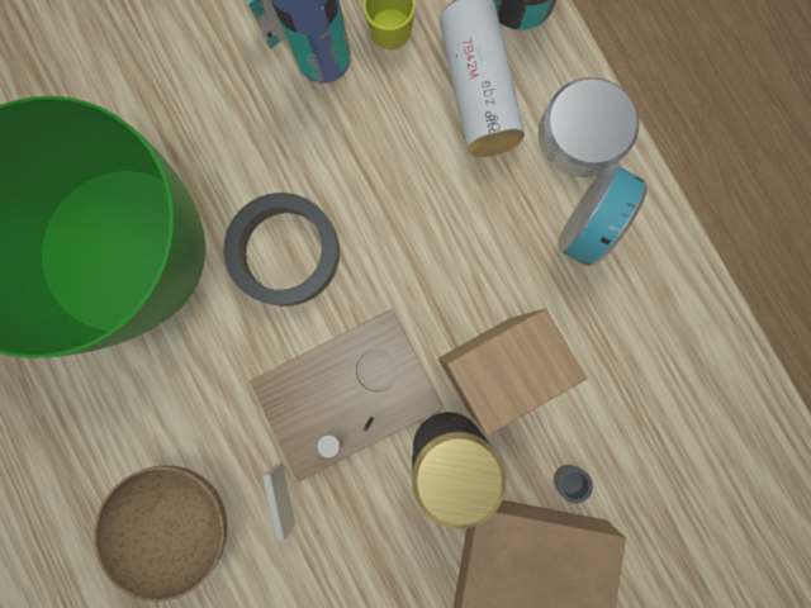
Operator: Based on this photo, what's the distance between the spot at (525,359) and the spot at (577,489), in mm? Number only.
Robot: 198
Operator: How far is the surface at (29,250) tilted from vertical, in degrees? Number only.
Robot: 18
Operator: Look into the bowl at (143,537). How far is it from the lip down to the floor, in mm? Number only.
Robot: 43
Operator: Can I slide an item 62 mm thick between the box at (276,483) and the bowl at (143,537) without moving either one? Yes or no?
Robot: no
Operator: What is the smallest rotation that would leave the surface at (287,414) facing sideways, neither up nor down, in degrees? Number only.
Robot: 90
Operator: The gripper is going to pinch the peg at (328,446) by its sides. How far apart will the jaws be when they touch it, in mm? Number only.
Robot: 19
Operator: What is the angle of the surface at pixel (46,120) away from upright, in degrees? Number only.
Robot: 6
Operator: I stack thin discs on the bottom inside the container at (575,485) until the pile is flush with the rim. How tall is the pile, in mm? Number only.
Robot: 15
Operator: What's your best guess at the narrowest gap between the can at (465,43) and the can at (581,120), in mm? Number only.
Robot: 19
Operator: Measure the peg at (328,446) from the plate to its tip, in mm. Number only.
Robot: 24
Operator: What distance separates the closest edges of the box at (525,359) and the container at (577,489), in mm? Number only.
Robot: 86
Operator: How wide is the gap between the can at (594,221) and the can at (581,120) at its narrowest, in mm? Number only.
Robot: 6
